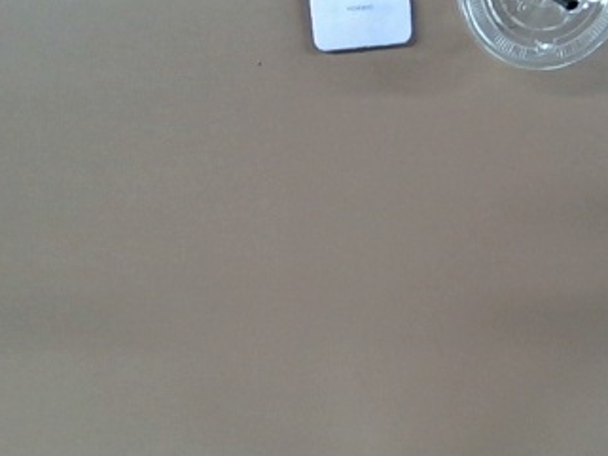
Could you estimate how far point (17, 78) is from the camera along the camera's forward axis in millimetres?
606

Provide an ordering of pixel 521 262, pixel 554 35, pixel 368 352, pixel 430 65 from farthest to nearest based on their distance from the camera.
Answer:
pixel 368 352 > pixel 521 262 > pixel 430 65 > pixel 554 35

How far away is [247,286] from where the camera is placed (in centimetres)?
63.9

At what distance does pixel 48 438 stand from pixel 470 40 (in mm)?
525

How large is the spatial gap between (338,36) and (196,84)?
11.9 centimetres

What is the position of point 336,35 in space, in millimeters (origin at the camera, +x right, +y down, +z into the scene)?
(25, -145, 556)

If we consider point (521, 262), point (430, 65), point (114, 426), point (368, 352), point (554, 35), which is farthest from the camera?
point (114, 426)

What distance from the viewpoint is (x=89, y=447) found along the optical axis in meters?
0.708

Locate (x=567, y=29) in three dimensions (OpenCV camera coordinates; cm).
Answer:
(15.2, -11.5, 41.4)

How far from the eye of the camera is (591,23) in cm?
41.0

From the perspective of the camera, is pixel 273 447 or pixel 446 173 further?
pixel 273 447

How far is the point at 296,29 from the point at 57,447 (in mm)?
450

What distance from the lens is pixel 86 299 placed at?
660 millimetres

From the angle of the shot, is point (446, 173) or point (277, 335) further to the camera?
point (277, 335)

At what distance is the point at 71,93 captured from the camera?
605 mm

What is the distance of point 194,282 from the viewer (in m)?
0.643

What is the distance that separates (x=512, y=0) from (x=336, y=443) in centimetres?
43.2

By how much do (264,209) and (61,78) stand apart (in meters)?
0.189

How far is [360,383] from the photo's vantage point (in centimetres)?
65.5

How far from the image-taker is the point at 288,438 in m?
0.681

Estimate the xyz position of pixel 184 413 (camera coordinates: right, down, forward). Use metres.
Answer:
(-0.109, 0.172, 0.685)

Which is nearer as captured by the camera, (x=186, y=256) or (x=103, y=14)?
(x=103, y=14)

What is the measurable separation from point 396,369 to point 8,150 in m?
0.375
